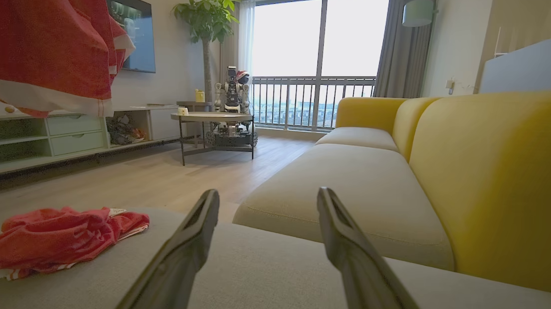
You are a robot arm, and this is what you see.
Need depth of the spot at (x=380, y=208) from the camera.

0.66 meters.

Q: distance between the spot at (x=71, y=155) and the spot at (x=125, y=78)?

1.13 meters.

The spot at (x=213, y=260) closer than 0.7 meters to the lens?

Yes.

